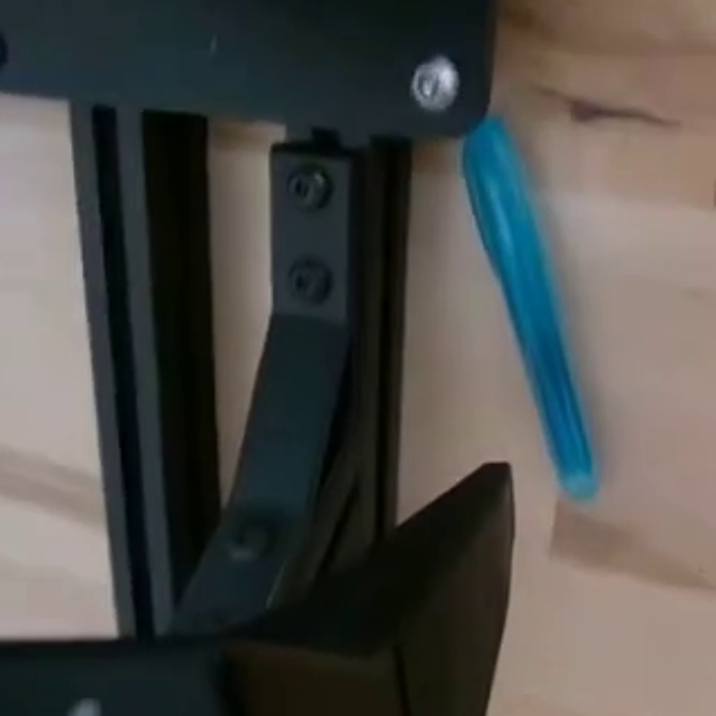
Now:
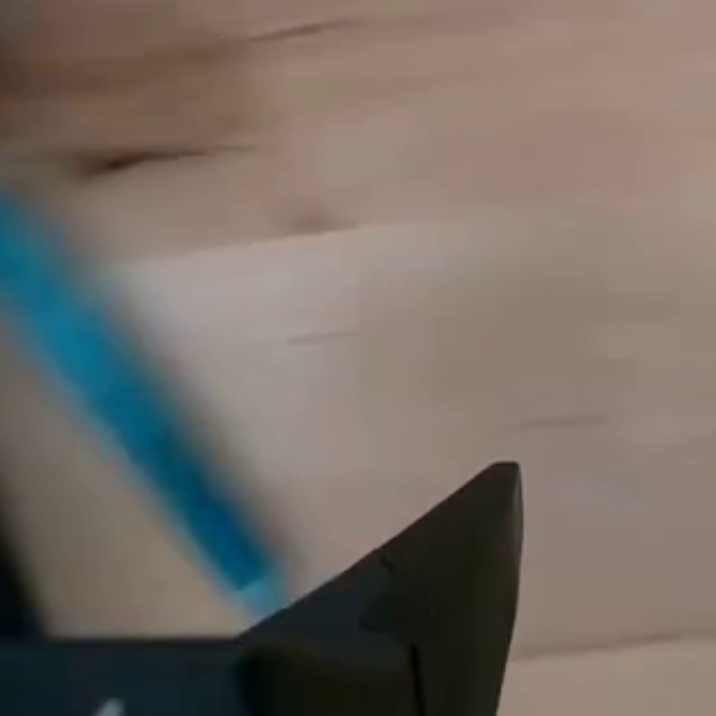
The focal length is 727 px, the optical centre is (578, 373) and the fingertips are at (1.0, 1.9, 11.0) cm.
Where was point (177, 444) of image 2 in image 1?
[556, 343]
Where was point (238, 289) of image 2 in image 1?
[654, 239]
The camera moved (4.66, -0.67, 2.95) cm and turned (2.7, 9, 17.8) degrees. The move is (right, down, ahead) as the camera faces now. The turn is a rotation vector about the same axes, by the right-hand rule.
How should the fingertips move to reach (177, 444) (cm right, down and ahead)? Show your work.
Same point in image 1: (556, 343)
Lens distortion: small
Without the rotation = (556, 343) rotated by (-2.7, -9, -17.8) degrees = (439, 403)
Parallax in x = 439 − 177 = 262 px
Pixels from centre = 439 − 578 = -139 px
Depth = (focal length × move right − pixels from centre × move ahead) ÷ parallax = (727 × 4.66 − (-139) × 2.95) ÷ 262 = (3387.82 − (-410.05)) ÷ 262 = 3797.87 ÷ 262 = 14.5 cm
Right of the camera = (x − centre x) × depth ÷ focal length = (177 − 578) × 14.5 ÷ 727 = -8.0 cm
Down from the camera = (y − centre y) × depth ÷ focal length = (444 − 373) × 14.5 ÷ 727 = 1.4 cm
From the fingertips = (right, down, depth) − fingertips = (-8.0, 1.4, 14.5) − (1.0, 1.9, 11.0) = (-9.0, -0.5, 3.5) cm
Between the fingers? no
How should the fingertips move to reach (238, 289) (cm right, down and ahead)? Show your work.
Same point in image 1: (654, 239)
Lens distortion: small
Without the rotation = (654, 239) rotated by (-2.7, -9, -17.8) degrees = (502, 275)
Parallax in x = 502 − 238 = 264 px
Pixels from centre = 502 − 578 = -76 px
Depth = (focal length × move right − pixels from centre × move ahead) ÷ parallax = (727 × 4.66 − (-76) × 2.95) ÷ 264 = (3387.82 − (-224.2)) ÷ 264 = 3612.02 ÷ 264 = 13.7 cm
Right of the camera = (x − centre x) × depth ÷ focal length = (238 − 578) × 13.7 ÷ 727 = -6.4 cm
Down from the camera = (y − centre y) × depth ÷ focal length = (289 − 373) × 13.7 ÷ 727 = -1.6 cm
From the fingertips = (right, down, depth) − fingertips = (-6.4, -1.6, 13.7) − (1.0, 1.9, 11.0) = (-7.4, -3.5, 2.7) cm
Between the fingers? no
